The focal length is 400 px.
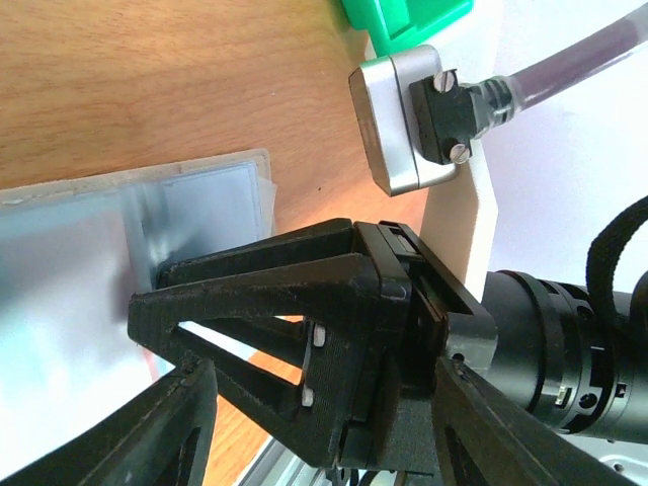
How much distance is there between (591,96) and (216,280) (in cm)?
51.7

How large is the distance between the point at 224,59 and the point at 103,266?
0.339ft

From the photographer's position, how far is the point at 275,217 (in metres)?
0.223

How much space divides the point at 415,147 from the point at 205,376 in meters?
0.082

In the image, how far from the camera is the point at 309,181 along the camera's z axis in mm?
252

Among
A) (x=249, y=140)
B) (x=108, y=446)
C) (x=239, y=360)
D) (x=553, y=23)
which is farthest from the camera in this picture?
(x=553, y=23)

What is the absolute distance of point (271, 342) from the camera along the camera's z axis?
16.3 centimetres

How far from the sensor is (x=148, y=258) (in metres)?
0.152

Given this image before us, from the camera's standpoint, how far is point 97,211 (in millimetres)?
132

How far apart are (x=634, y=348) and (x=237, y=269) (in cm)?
13.8

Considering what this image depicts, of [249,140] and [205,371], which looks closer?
[205,371]

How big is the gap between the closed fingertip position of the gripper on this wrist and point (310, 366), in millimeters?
25

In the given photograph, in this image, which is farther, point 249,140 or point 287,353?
point 249,140

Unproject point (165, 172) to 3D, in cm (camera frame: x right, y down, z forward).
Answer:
(-6.1, -2.6, 15.5)

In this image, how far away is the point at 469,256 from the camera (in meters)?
0.118

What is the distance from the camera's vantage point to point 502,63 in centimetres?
48.6

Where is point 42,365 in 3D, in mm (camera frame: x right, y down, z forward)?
(-85, 38, 119)

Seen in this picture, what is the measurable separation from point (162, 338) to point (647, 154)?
56.1cm

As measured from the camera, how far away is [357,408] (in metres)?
0.116

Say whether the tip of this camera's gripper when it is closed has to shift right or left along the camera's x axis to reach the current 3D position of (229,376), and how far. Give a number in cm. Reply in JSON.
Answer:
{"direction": "left", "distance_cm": 3.0}

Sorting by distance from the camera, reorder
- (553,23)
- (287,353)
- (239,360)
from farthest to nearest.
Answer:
(553,23), (287,353), (239,360)

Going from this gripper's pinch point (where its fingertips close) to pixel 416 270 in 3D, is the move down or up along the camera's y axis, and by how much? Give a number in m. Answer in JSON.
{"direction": "up", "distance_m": 0.024}

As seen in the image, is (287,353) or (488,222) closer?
(488,222)

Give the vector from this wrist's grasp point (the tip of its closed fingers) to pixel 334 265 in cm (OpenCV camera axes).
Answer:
(0.3, -2.6, 2.3)

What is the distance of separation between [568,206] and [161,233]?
53.4 centimetres

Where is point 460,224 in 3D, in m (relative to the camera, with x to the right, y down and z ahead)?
(0.043, -0.005, 0.123)

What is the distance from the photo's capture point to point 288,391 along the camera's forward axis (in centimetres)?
13.2
